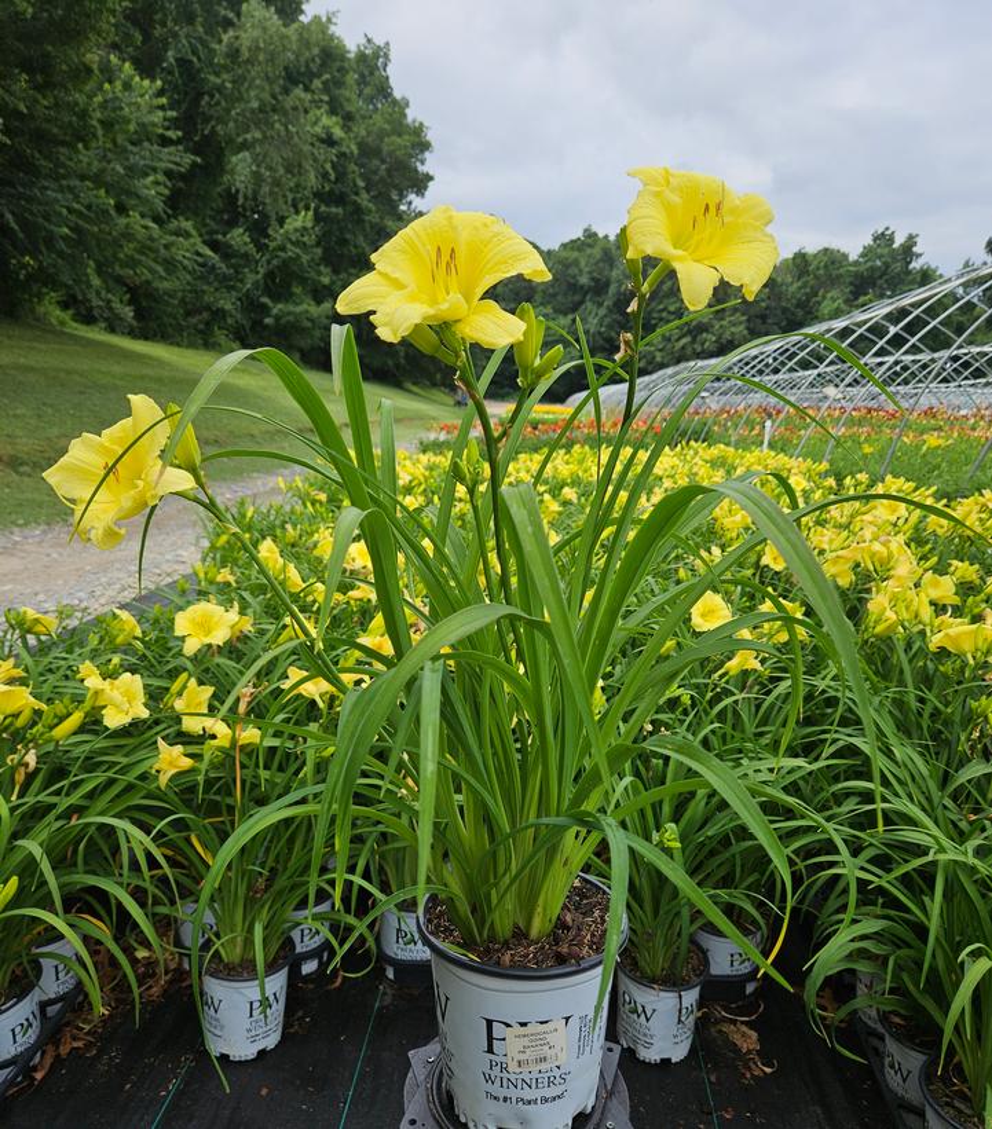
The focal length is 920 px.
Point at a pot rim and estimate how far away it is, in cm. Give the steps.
Location: (511, 972)
Endpoints: (428, 948), (621, 950)
Apparent span = sqrt((621 - 428)^2 + (950 - 948)^2) = 193 px
Actual span ≈ 16.0 cm
Distance = focal length * actual span / apparent span = 920 * 16.0 / 193 = 76.3 cm
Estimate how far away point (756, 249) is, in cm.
67.7
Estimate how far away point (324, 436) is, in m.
0.718
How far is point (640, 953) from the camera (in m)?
1.051
